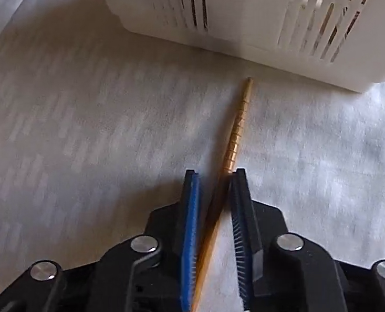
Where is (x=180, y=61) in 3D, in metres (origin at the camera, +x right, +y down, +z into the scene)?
(-0.006, -0.044, 0.147)

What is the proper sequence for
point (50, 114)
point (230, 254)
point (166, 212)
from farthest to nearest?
point (50, 114) → point (230, 254) → point (166, 212)

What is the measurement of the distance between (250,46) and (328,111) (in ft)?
0.15

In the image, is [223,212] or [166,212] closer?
[166,212]

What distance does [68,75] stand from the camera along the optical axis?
5.94 inches

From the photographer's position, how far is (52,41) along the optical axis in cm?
15.7

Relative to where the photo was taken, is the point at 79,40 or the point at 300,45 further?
the point at 79,40

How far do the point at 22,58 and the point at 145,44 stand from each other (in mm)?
72

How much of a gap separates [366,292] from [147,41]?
140mm

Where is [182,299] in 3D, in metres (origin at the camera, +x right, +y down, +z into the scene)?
(-0.003, 0.035, 0.073)

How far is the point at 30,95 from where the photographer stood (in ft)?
0.49

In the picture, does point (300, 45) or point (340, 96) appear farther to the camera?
point (340, 96)

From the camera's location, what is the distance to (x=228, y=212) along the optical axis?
0.421 ft

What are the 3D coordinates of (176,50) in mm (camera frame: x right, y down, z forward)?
(-8, -50, 148)

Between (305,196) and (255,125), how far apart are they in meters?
0.04

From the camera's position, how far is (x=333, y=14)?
3.53 inches

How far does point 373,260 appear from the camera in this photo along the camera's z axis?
117 mm

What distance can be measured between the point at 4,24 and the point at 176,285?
18.2cm

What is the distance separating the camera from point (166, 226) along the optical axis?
0.10 metres

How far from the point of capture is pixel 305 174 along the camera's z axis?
12.9cm

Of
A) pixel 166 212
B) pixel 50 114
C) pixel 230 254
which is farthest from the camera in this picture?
pixel 50 114

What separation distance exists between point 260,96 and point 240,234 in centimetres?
7.2

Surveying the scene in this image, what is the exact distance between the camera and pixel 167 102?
0.14 metres
